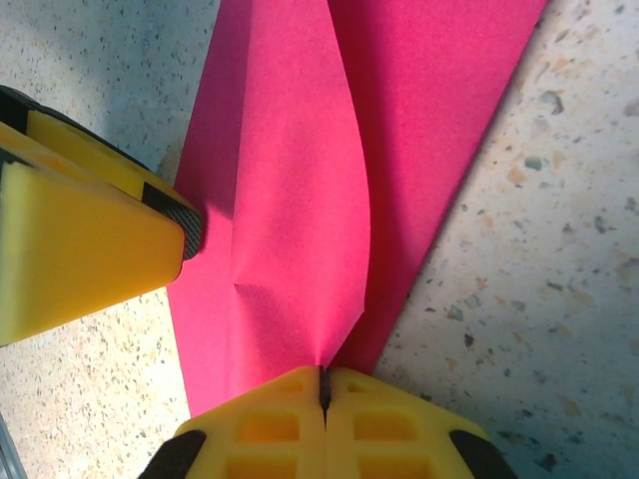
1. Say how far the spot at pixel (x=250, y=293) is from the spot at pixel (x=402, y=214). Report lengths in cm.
Around 4.5 cm.
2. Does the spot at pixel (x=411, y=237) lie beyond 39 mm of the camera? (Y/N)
Y
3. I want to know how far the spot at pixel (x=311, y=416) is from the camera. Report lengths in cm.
Somewhere near 6.7 cm.
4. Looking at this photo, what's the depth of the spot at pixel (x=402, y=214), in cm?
Somewhere near 8.1 cm.
